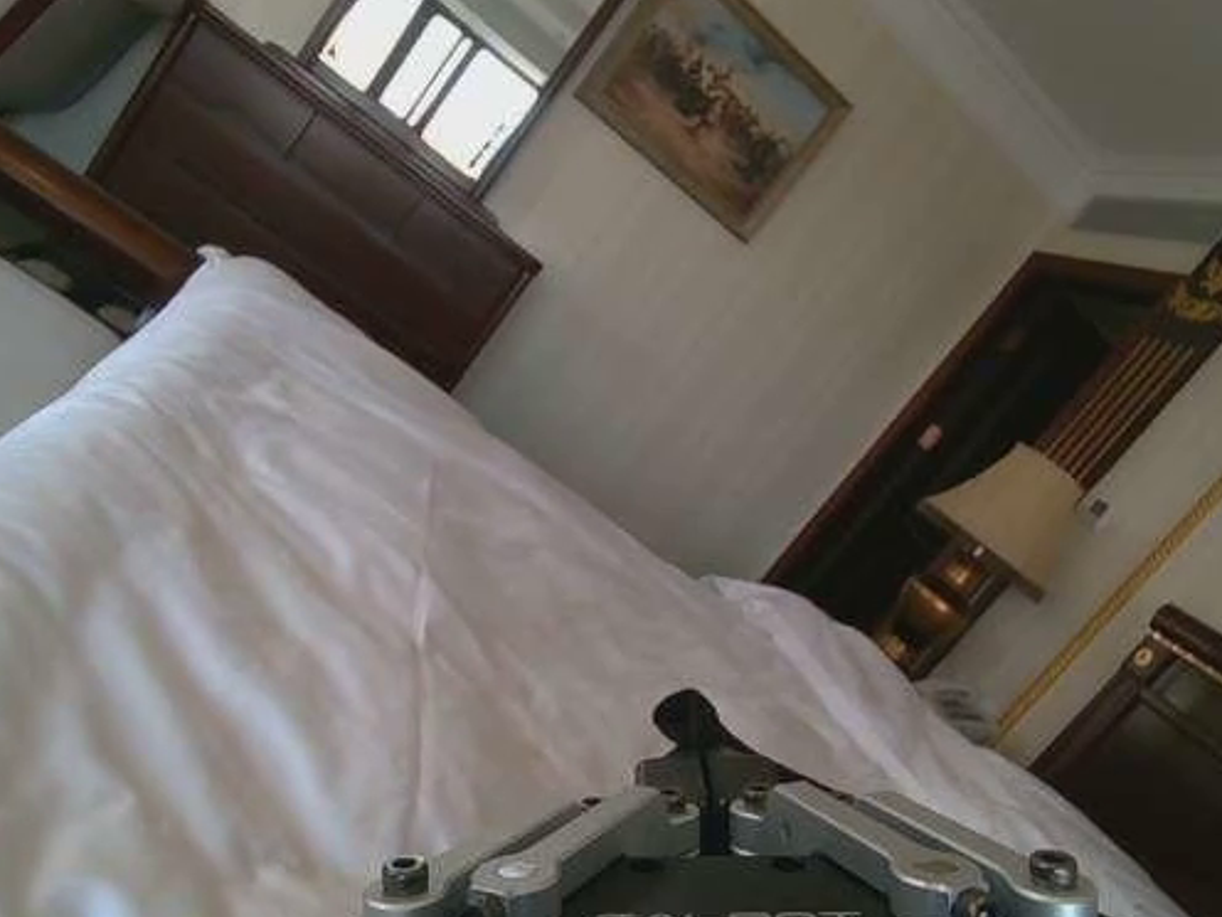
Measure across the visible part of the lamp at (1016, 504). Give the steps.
True span ≈ 30.5 cm
Edge pixels: (983, 547), (1050, 461)
Span in pixels = √((1050 − 983)² + (547 − 461)²) = 109 px
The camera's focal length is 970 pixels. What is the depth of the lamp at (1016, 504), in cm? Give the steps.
Depth = focal length × true span / span in pixels = 970 × 30.5 / 109 = 271.4 cm
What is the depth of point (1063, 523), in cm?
263.7
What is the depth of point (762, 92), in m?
3.387
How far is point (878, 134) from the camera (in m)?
3.534
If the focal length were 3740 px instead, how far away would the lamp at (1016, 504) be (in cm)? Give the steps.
Depth = focal length × true span / span in pixels = 3740 × 30.5 / 109 = 1046.5 cm
